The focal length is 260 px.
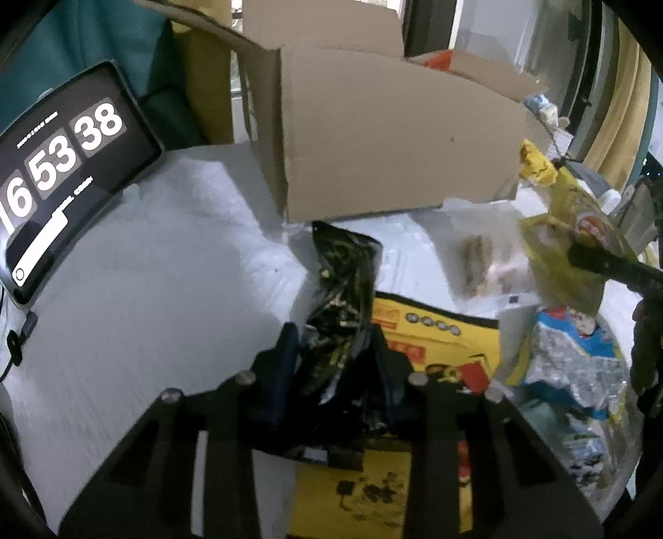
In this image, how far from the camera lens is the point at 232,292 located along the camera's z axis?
0.156m

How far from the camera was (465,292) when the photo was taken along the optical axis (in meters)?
0.171

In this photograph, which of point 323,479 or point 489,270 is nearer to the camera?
point 323,479

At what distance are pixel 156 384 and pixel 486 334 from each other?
20.6 centimetres

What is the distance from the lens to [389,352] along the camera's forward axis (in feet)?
0.313

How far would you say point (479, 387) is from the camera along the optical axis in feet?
0.369

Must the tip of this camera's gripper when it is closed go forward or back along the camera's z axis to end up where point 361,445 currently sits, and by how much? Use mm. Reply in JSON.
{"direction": "back", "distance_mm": 42}

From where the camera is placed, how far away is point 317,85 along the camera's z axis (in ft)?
0.376

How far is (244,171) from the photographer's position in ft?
0.831

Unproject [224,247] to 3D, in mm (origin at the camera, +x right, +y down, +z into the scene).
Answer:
(-78, -17, 180)

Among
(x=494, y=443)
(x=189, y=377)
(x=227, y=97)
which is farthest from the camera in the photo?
(x=227, y=97)

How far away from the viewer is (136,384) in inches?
4.20

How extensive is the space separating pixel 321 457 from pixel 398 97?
0.199m

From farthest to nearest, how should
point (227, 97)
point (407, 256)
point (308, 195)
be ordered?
1. point (227, 97)
2. point (407, 256)
3. point (308, 195)

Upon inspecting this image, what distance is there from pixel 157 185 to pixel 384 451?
0.313 metres

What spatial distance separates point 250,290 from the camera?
159mm

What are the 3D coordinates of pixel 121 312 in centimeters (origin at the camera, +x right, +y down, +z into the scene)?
(-14.5, 3.0, 13.3)

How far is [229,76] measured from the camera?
25.3 cm

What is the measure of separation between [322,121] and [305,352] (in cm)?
12.3

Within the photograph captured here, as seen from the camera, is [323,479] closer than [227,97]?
Yes

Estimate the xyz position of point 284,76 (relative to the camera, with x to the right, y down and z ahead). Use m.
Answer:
(-0.024, -0.102, 0.106)

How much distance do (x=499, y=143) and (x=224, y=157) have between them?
30.7cm

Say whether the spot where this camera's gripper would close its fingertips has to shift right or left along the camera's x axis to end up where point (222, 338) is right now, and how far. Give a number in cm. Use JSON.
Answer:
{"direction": "left", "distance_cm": 6.1}

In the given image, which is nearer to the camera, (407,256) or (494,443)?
(494,443)

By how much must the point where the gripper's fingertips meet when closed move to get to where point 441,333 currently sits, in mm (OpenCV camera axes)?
(68, 3, 8)

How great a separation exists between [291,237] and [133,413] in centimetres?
16.6

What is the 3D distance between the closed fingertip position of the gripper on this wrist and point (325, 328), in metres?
0.017
